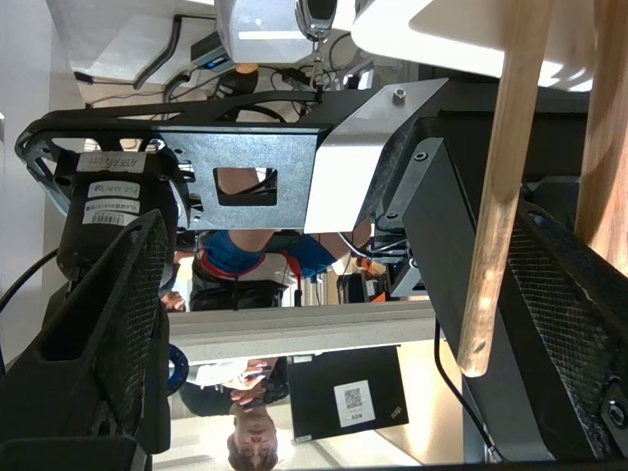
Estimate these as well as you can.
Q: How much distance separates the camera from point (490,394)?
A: The camera is 0.282 m from point (490,394).
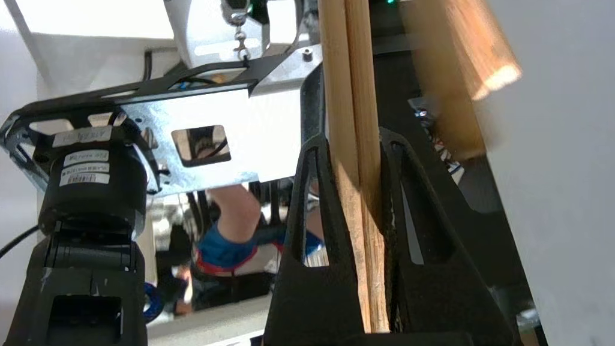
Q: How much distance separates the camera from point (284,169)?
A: The camera is 0.465 m from point (284,169).
